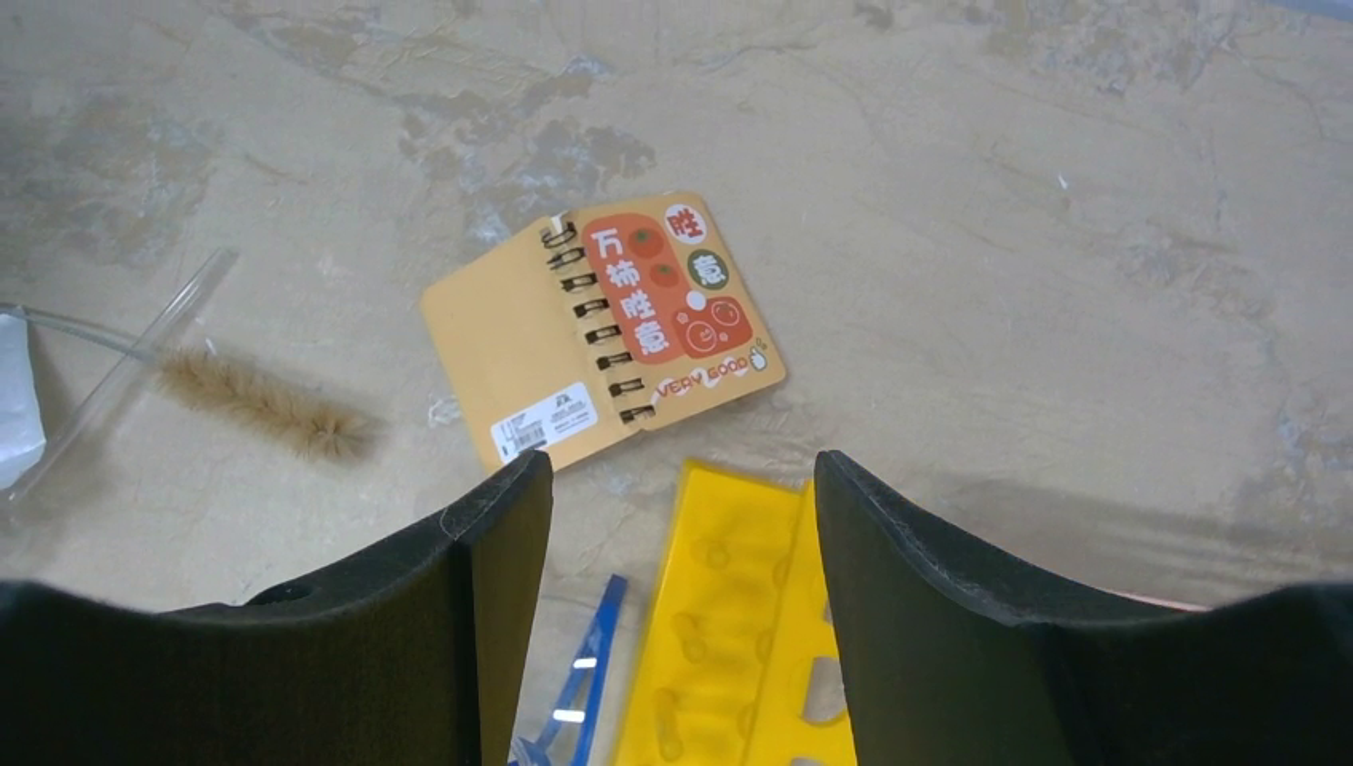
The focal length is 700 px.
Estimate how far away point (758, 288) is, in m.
0.342
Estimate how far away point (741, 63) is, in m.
0.364
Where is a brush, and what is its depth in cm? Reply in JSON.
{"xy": [217, 383], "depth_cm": 30.9}
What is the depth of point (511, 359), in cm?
31.2
